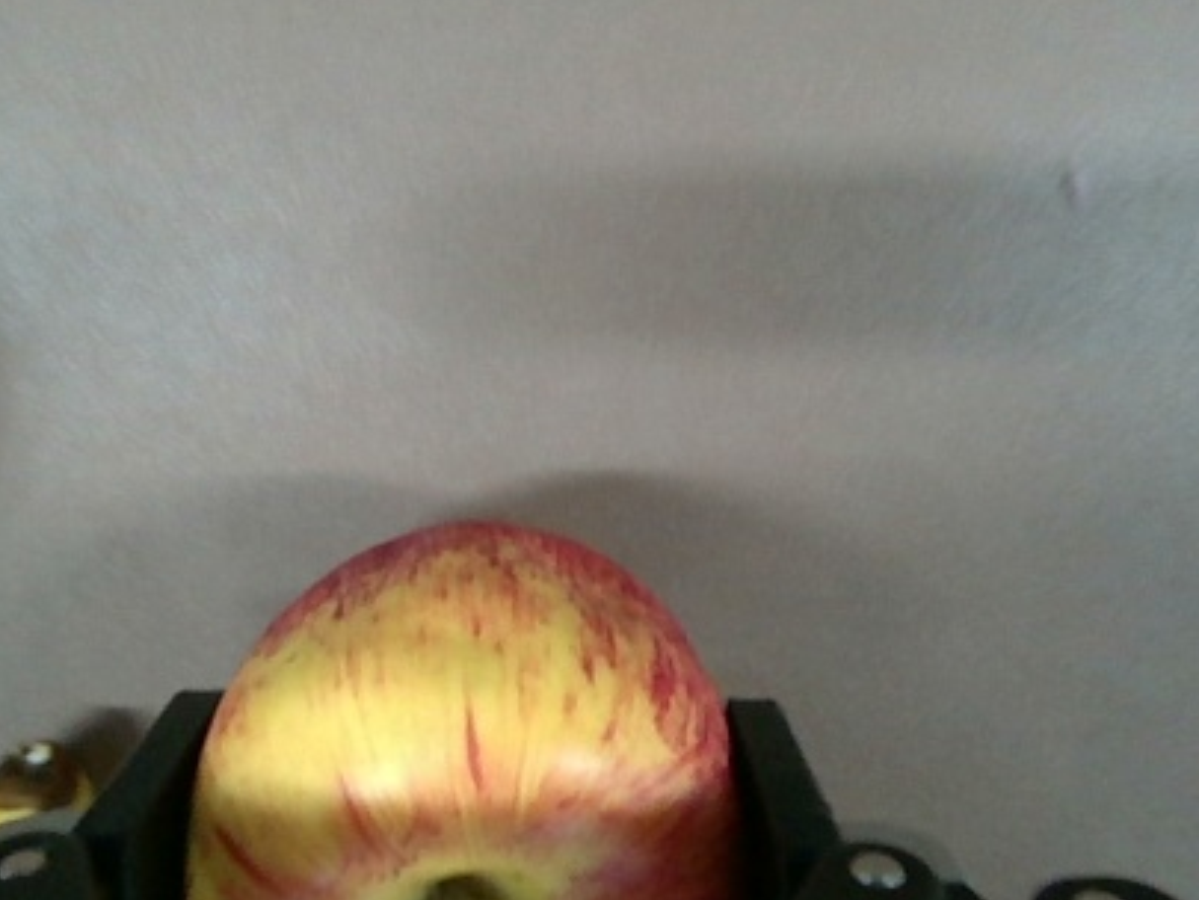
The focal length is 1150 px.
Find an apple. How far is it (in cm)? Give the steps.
Position in the image: (463, 812)
Edge pixels: (196, 784), (729, 784)
Apparent span = 729 - 196 = 533 px
Real span: about 5.9 cm
Depth = focal length * real span / apparent span = 1150 * 5.9 / 533 = 12.7 cm
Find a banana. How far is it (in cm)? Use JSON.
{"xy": [37, 780], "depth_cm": 18.4}
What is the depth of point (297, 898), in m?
0.118
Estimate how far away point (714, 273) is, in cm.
19.7
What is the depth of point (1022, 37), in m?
0.193
